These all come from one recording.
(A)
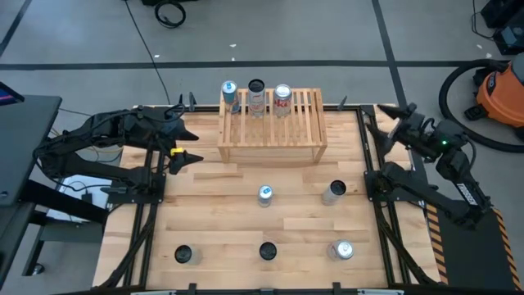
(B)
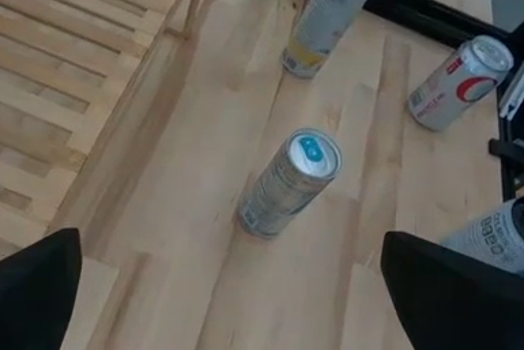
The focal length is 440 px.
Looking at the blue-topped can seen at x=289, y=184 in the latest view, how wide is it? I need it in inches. 2.0
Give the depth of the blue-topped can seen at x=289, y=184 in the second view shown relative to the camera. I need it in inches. 15.0
